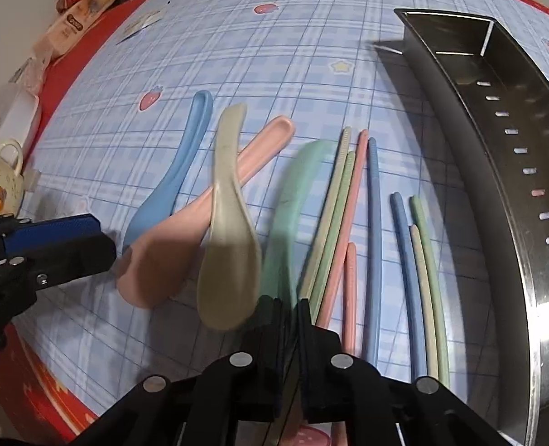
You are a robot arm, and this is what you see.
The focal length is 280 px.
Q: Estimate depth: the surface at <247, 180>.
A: approx. 0.166 m
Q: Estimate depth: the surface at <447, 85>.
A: approx. 0.117 m
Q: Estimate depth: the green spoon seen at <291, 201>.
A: approx. 0.150 m
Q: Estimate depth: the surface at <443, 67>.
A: approx. 0.120 m
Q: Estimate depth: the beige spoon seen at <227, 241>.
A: approx. 0.145 m
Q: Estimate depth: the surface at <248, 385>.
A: approx. 0.070 m
